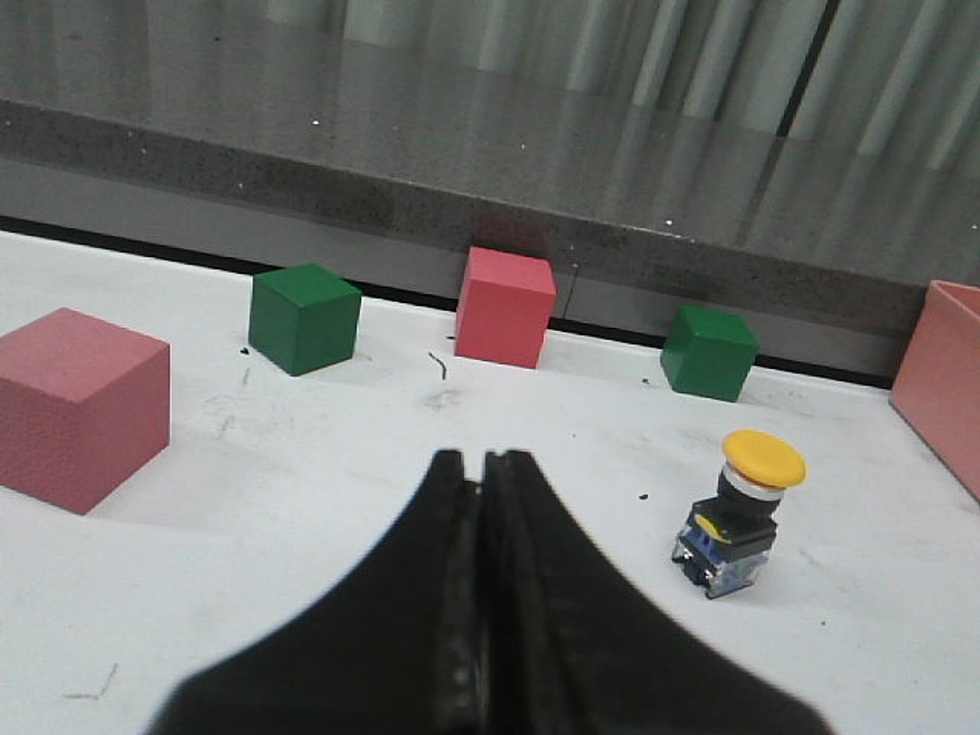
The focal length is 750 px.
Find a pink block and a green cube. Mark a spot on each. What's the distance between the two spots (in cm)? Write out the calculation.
Pink block: pixel (83, 378), depth ≈ 31.5 cm
Green cube: pixel (303, 314), depth ≈ 43.8 cm
Gap across the image ≈ 6.7 cm
Depth gap = 43.8 - 31.5 = 12.3 cm
Distance = √(gap across the image² + depth gap²) = √(6.7² + 12.3²) = 14.0 cm
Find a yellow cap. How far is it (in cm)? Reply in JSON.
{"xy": [760, 458], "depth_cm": 34.4}
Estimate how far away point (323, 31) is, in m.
1.08
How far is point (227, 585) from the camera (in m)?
0.31
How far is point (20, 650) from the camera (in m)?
0.27
